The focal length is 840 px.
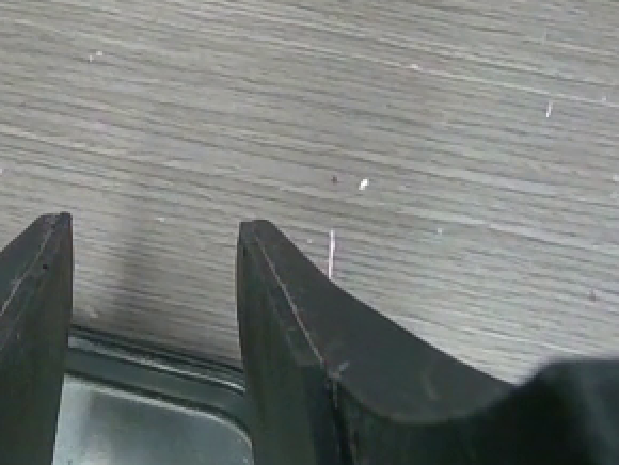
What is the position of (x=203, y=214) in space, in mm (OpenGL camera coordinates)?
(-32, 6, -257)

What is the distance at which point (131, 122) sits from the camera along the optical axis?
0.26 m

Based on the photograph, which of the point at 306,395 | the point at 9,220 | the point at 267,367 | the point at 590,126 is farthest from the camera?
the point at 590,126

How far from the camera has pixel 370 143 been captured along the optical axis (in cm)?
26.6

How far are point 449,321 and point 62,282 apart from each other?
157 millimetres

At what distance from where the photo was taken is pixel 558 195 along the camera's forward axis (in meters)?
0.27

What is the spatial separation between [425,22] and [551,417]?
0.25m

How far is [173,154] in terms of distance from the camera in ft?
0.84

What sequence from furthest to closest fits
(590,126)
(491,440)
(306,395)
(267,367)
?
(590,126) > (267,367) > (306,395) > (491,440)

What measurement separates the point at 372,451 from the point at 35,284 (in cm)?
6.3

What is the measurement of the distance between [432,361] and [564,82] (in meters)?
0.21

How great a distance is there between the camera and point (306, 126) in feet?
0.86

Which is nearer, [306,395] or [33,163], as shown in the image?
[306,395]

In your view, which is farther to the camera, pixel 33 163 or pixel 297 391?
pixel 33 163

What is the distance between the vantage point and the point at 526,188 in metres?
0.27

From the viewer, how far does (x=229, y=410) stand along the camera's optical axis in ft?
0.81

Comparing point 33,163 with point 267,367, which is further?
point 33,163

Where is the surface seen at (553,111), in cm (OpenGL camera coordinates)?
(7.5, 3.8, -27.4)

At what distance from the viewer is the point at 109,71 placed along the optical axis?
0.26 m

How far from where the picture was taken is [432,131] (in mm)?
268

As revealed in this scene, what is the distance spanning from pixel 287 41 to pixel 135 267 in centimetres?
8.6

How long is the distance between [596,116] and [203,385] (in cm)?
14.6

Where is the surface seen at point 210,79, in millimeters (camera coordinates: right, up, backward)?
(-31, 48, -262)
